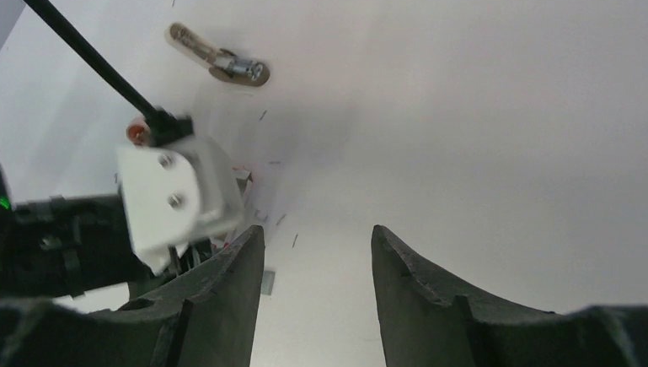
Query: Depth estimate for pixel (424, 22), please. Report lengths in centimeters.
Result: 35 centimeters.
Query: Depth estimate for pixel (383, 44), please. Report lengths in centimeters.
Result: 36 centimeters.
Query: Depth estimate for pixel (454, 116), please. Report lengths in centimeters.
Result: 31 centimeters.
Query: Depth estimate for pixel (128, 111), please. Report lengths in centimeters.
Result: 45 centimeters.
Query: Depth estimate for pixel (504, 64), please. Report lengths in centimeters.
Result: 31 centimeters.
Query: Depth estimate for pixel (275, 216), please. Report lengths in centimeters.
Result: 34 centimeters.
